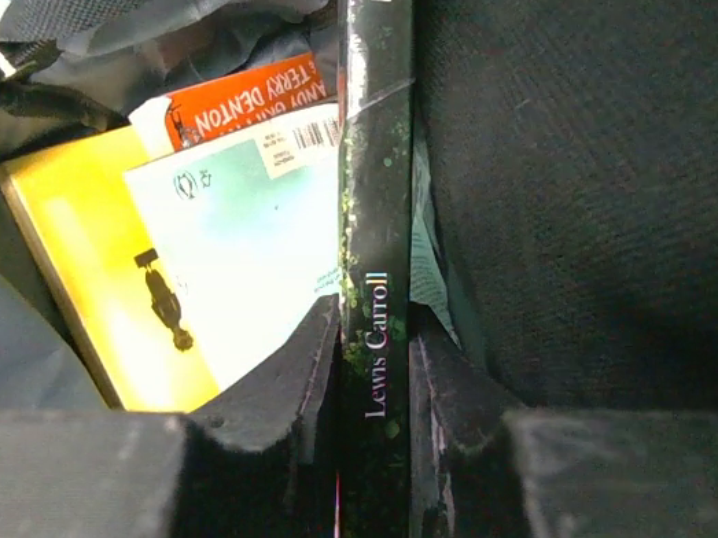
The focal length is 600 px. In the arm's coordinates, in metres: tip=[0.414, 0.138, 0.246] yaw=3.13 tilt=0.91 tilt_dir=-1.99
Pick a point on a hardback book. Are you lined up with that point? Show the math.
Hardback book: pixel (376, 121)
Spot straight below the gripper: (254, 267)
Gap right in the picture ≈ -0.017 m (measured parallel to the ground, though from here the point appears right of the landing spot)
Gap up in the picture ≈ 0.042 m
Picture right, in the arm's axes = (cos(yaw), sin(yaw)) = (cos(3.13), sin(3.13)) = (-1.000, 0.012)
Picture up, in the arm's axes = (-sin(yaw), cos(yaw)) = (-0.012, -1.000)
Move = gap right × picture right + gap up × picture up = -0.017 × (-1.000, 0.012) + 0.042 × (-0.012, -1.000) = (0.016, -0.042) m
New position = tip + move = (0.414, 0.138) + (0.016, -0.042) = (0.430, 0.096) m
Length of the move = √(0.016² + (-0.042)²) = 0.045 m
Lined up (within 0.02 m)? 0.045 ≥ 0.02, so no
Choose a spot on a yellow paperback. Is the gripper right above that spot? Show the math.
Yellow paperback: pixel (83, 244)
Spot straight below the gripper: (254, 267)
Gap right in the picture ≈ -0.067 m
Gap up in the picture ≈ 0.009 m
Picture right, in the arm's axes = (cos(yaw), sin(yaw)) = (cos(3.13), sin(3.13)) = (-1.000, 0.012)
Picture up, in the arm's axes = (-sin(yaw), cos(yaw)) = (-0.012, -1.000)
Move = gap right × picture right + gap up × picture up = -0.067 × (-1.000, 0.012) + 0.009 × (-0.012, -1.000) = (0.067, -0.010) m
New position = tip + move = (0.414, 0.138) + (0.067, -0.010) = (0.481, 0.128) m
Length of the move = √(0.067² + (-0.010)²) = 0.068 m
Lined up (within 0.02 m)? 0.068 ≥ 0.02, so no
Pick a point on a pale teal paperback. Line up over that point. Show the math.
Pale teal paperback: pixel (240, 229)
Spot straight below the gripper: (254, 267)
Gap right in the picture ≈ -0.006 m
Gap up in the picture ≈ 0.016 m
Picture right, in the arm's axes = (cos(yaw), sin(yaw)) = (cos(3.13), sin(3.13)) = (-1.000, 0.012)
Picture up, in the arm's axes = (-sin(yaw), cos(yaw)) = (-0.012, -1.000)
Move = gap right × picture right + gap up × picture up = -0.006 × (-1.000, 0.012) + 0.016 × (-0.012, -1.000) = (0.006, -0.016) m
New position = tip + move = (0.414, 0.138) + (0.006, -0.016) = (0.420, 0.122) m
Length of the move = √(0.006² + (-0.016)²) = 0.017 m
Lined up before moving (within 0.02 m)? 0.017 < 0.02, so yes
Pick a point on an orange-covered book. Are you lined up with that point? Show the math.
Orange-covered book: pixel (240, 100)
Spot straight below the gripper: (254, 267)
Gap right in the picture ≈ 0.000 m
Gap up in the picture ≈ 0.074 m
Picture right, in the arm's axes = (cos(yaw), sin(yaw)) = (cos(3.13), sin(3.13)) = (-1.000, 0.012)
Picture up, in the arm's axes = (-sin(yaw), cos(yaw)) = (-0.012, -1.000)
Move = gap right × picture right + gap up × picture up = 0.000 × (-1.000, 0.012) + 0.074 × (-0.012, -1.000) = (-0.001, -0.074) m
New position = tip + move = (0.414, 0.138) + (-0.001, -0.074) = (0.413, 0.064) m
Length of the move = √((-0.001)² + (-0.074)²) = 0.074 m
Lined up (within 0.02 m)? 0.074 ≥ 0.02, so no
